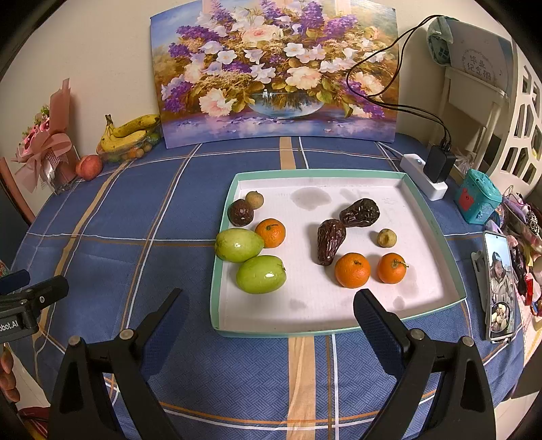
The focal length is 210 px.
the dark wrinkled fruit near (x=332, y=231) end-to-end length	5.0 cm
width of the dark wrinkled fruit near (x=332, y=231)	2.9 cm
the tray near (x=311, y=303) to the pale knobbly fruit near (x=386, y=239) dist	12.3 cm
